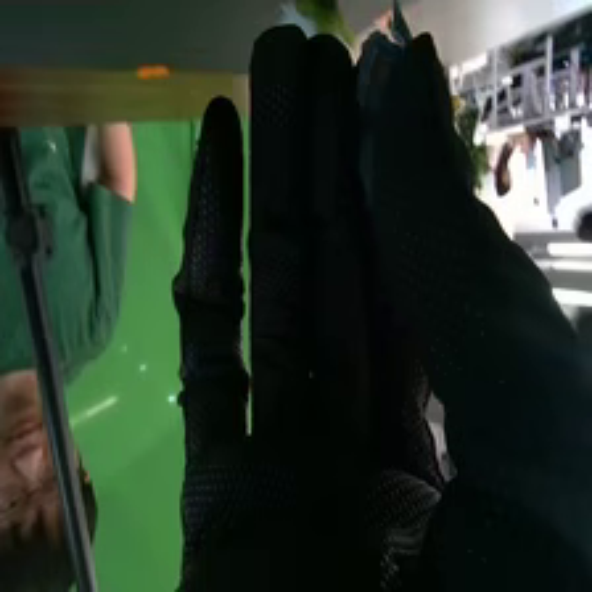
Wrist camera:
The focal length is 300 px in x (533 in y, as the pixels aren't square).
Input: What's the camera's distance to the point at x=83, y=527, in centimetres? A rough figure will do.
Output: Approx. 36 centimetres.
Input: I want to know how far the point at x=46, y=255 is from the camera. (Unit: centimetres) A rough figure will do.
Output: Approx. 32 centimetres.
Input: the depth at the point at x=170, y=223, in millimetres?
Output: Approx. 1290 millimetres.
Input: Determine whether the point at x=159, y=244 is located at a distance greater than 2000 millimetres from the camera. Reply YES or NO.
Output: NO.
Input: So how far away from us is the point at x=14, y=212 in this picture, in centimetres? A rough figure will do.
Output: Approx. 30 centimetres.
